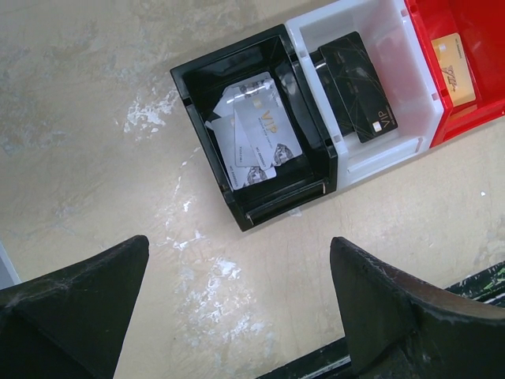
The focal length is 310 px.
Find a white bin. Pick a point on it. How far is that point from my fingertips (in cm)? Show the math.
Where the fingertips would meet: at (239, 244), depth: about 14.8 cm
White bin: at (383, 24), depth: about 32.8 cm
Ahead = object depth - fingertip depth = 32.8 - 14.8 = 18.0 cm
Right of the fingertips: about 14.5 cm
Down from the fingertips: about -20.6 cm
Total distance = sqrt(ahead^2 + right^2 + down^2) = sqrt(18.0^2 + 14.5^2 + (-20.6)^2) = 31.0 cm
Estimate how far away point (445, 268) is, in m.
0.406
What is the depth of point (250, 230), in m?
0.382
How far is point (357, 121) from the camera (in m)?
0.366
